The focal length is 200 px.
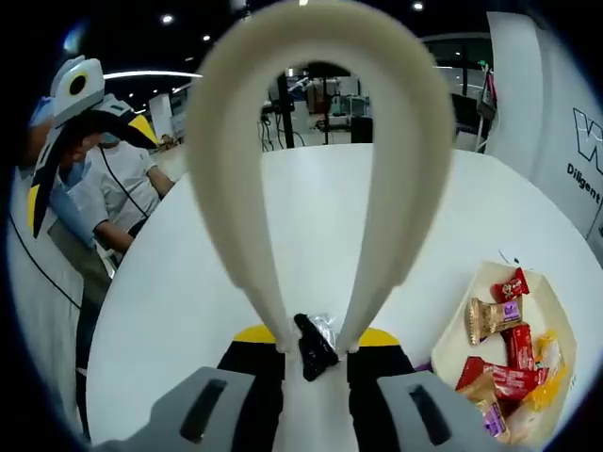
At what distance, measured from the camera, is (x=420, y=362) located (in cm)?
11.2

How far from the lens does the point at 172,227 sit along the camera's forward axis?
0.266 m

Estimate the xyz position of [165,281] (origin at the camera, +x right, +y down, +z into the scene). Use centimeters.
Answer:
(-17.4, 5.4, 18.4)

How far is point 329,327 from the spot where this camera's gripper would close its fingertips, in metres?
0.023

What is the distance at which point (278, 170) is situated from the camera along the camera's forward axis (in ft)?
1.268

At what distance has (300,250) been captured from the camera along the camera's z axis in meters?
0.213

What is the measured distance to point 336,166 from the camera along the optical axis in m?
0.388

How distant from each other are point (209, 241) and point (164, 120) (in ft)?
19.250

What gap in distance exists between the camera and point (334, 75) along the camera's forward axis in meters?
1.885

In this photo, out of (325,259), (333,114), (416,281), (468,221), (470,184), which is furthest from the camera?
(333,114)

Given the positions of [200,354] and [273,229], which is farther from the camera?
[273,229]

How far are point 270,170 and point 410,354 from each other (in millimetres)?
389

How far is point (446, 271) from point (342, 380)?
15.0 centimetres

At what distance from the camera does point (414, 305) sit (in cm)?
15.2

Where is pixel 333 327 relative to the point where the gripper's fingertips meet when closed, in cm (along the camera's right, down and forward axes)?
(0.5, 1.7, 1.7)

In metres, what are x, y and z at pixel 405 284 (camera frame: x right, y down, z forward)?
(0.088, 0.047, 0.169)

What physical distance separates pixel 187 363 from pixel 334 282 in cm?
15.4

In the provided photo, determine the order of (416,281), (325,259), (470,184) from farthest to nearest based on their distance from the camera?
(470,184), (325,259), (416,281)

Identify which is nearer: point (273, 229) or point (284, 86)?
point (273, 229)

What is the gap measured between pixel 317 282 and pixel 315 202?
138mm

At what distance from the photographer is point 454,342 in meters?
0.112

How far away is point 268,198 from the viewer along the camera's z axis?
302 millimetres

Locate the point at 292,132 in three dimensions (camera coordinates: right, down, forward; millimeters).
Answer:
(-86, -445, 774)

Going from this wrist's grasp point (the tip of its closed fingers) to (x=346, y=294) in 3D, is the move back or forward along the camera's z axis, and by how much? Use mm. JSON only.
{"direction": "forward", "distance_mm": 41}

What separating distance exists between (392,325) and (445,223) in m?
0.176

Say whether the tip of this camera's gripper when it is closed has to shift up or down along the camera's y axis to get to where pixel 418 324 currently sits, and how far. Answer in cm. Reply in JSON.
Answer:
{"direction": "down", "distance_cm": 2.0}
